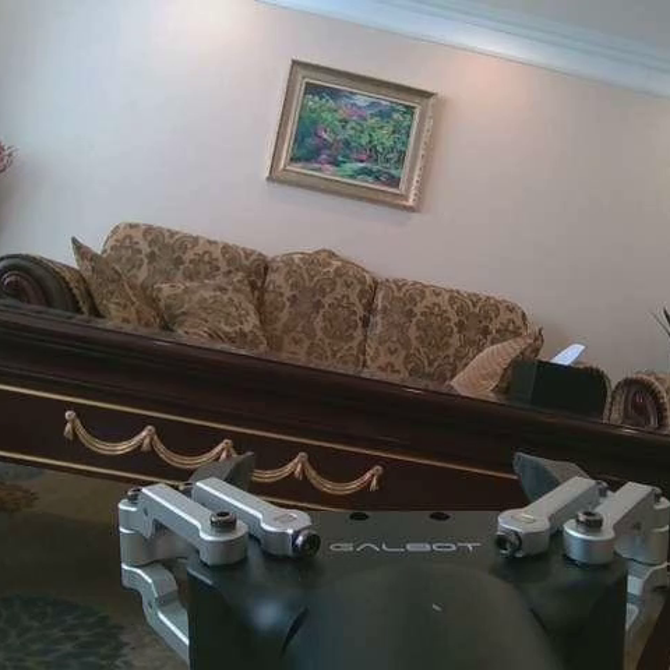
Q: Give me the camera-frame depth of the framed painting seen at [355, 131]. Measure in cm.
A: 295.6 centimeters
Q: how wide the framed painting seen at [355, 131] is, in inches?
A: 31.8 inches
